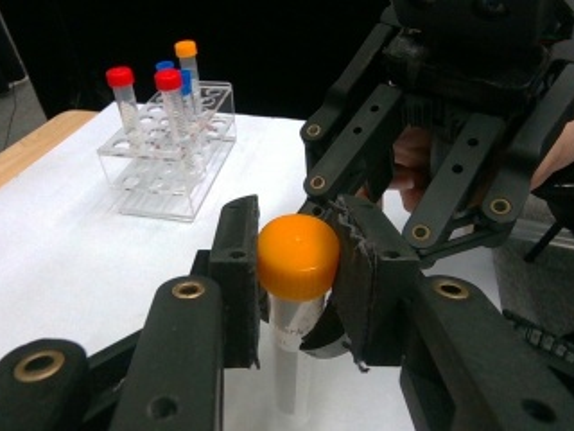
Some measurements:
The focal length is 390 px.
Input: Give the depth of the orange cap near (296, 257) relative to the camera.
Output: Approx. 8 cm.
Input: Does the spot at (565, 185) appear closer to the camera than the spot at (94, 408) in this picture?
Output: Nope.
Input: For this image, is the camera closer to the spot at (278, 160) or not, when compared with the spot at (176, 81)?
Output: Nope.
Input: hey which is further back, the spot at (15, 117) or the spot at (546, 295)
Output: The spot at (15, 117).
Input: How far off is the spot at (348, 324) from whoever took this picture?
Output: Approx. 8 cm.
Input: How distant is the spot at (278, 160) from the orange cap near (296, 257)?
Output: Approx. 37 cm.
